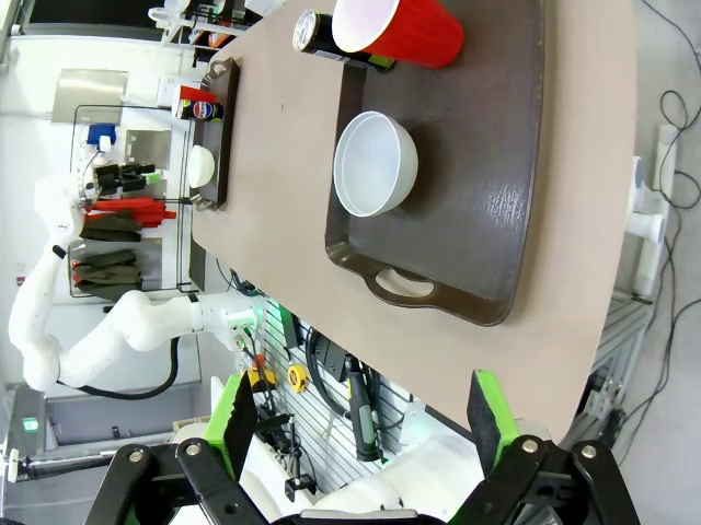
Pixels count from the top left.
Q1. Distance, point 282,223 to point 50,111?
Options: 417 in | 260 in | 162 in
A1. 162 in

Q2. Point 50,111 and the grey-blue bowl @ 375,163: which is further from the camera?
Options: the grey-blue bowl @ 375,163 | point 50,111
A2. point 50,111

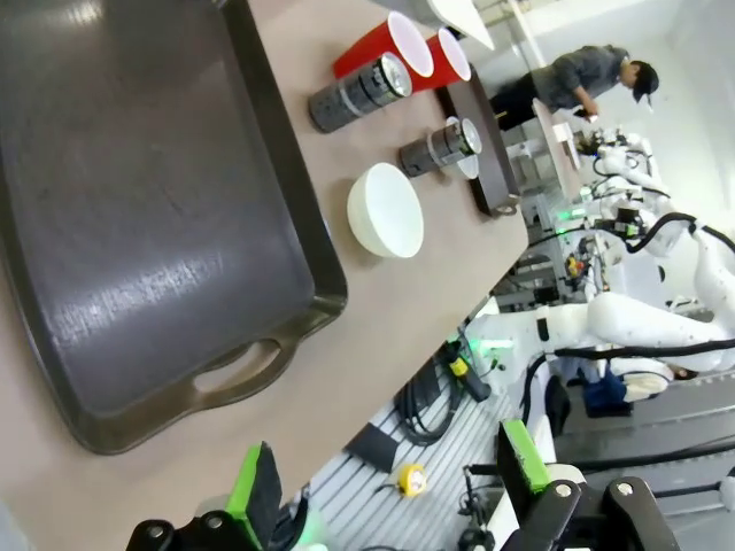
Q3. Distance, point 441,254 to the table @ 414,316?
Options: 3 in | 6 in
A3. 6 in

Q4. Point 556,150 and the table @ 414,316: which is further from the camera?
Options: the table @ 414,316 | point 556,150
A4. point 556,150

